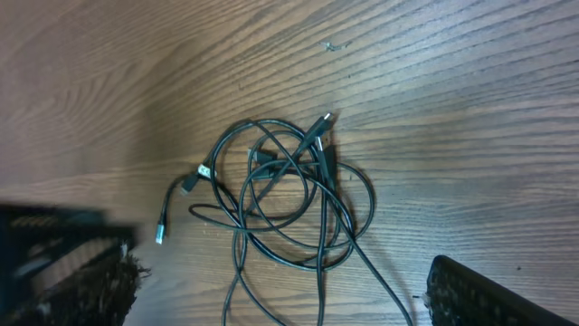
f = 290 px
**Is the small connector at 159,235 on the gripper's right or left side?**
Left.

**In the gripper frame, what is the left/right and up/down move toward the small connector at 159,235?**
Left: 167 millimeters / down: 173 millimeters.

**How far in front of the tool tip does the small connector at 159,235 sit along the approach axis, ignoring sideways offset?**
232 millimeters.

